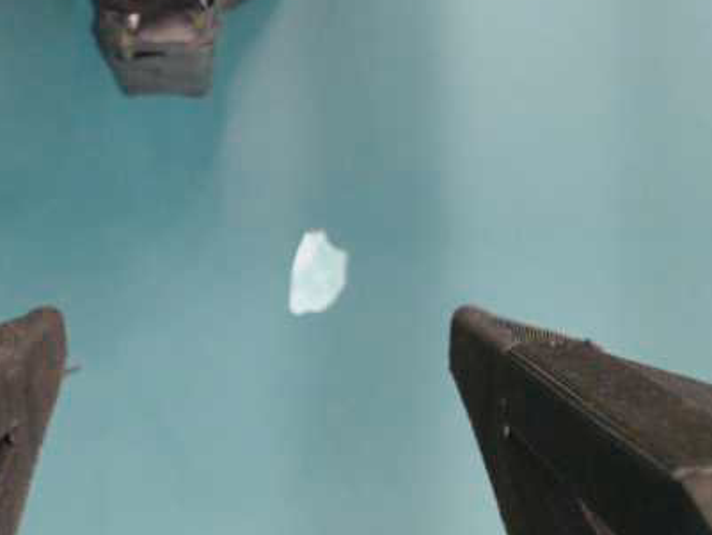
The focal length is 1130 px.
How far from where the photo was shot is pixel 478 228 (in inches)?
9.97

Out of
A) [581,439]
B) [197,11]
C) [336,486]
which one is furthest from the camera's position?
[336,486]

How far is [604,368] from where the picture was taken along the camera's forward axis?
130mm

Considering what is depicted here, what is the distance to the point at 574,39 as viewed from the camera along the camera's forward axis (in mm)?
260

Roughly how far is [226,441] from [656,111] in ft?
0.397

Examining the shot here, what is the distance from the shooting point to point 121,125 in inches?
9.77

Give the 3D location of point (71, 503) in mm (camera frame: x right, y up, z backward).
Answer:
(-61, -51, -239)

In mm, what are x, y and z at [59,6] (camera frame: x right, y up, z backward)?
(-66, 59, -250)

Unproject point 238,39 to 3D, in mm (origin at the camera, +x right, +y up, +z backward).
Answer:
(-26, 51, -252)

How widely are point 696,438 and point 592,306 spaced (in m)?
0.149

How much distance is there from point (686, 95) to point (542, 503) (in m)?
0.148

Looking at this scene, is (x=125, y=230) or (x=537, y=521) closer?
(x=537, y=521)

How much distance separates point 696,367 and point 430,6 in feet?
0.327

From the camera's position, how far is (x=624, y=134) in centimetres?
25.8

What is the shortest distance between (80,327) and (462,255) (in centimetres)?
8.5

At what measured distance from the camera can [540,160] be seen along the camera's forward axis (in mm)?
256

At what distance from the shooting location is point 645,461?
0.106 m

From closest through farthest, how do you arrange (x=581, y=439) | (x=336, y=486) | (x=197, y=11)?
(x=581, y=439) → (x=197, y=11) → (x=336, y=486)

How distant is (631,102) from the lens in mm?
259

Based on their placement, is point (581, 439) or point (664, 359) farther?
point (664, 359)

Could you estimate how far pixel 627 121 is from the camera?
259mm

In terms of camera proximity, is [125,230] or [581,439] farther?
[125,230]

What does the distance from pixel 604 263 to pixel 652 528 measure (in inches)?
6.07
